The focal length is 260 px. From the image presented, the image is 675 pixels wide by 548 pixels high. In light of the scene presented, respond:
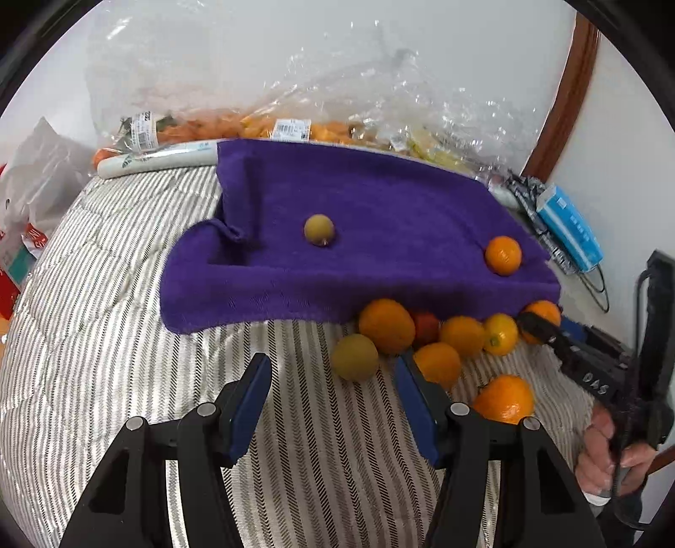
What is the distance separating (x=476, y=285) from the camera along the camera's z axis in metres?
0.167

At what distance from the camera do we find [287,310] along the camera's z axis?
0.514 feet

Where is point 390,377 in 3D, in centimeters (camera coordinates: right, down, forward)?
(3.6, 5.4, 15.4)

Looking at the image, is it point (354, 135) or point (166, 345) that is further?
point (354, 135)

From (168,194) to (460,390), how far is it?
328mm

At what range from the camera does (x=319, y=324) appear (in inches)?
6.65

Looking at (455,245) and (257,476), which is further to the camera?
(455,245)

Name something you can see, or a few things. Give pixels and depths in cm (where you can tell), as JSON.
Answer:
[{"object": "small green fruit", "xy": [319, 229], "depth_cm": 19.1}, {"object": "striped bedcover", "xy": [105, 316]}, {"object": "purple towel", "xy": [379, 235], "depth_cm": 23.0}]

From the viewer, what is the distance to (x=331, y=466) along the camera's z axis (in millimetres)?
115

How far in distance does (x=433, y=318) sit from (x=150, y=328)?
19.0cm

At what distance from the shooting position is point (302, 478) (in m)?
0.109

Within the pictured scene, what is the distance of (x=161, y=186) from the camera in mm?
236

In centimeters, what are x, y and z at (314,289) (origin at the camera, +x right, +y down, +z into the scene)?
(-1.1, -0.1, 14.8)

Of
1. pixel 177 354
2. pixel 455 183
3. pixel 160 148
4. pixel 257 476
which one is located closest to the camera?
pixel 257 476

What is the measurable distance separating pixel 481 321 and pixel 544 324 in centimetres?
5.8

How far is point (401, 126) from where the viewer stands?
320 mm

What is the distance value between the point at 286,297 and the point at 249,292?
0.022 m

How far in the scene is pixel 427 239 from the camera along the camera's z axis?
0.243m
